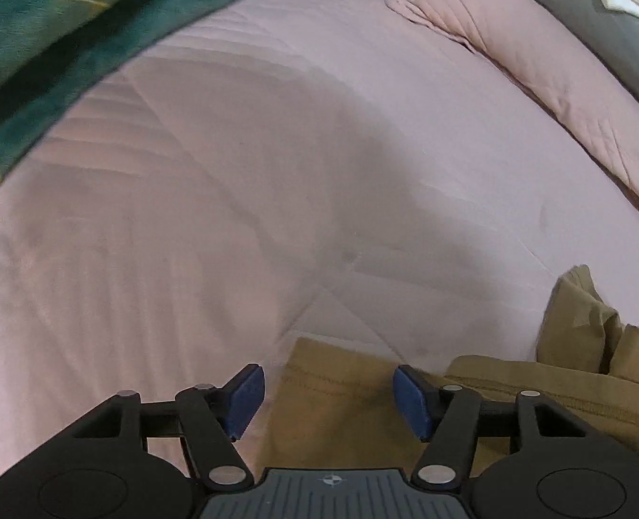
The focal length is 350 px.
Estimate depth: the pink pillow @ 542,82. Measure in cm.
The camera is 31.1 centimeters from the pink pillow @ 542,82.

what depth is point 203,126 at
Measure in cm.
About 21.3 centimeters.

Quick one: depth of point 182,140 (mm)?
About 205 millimeters.

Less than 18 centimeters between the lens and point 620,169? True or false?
false

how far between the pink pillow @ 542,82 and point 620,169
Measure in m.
Best guess: 0.138 meters.

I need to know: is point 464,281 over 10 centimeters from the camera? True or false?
true

